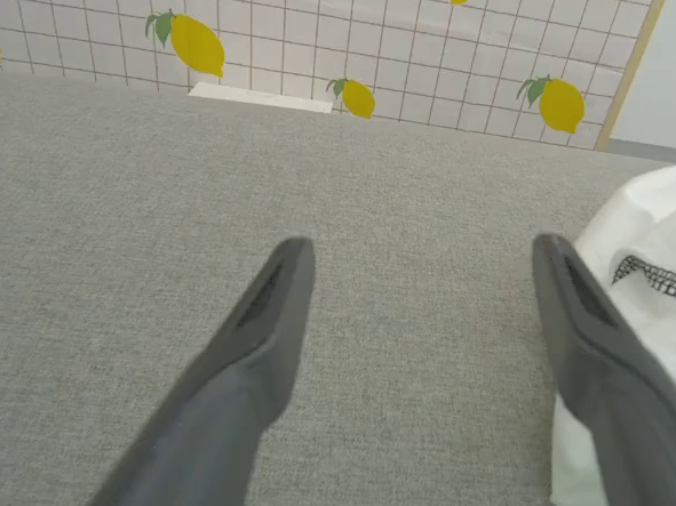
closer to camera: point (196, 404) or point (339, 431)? point (196, 404)
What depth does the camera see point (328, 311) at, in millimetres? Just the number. 240
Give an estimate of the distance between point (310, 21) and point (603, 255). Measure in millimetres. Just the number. 731
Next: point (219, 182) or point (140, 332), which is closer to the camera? point (140, 332)
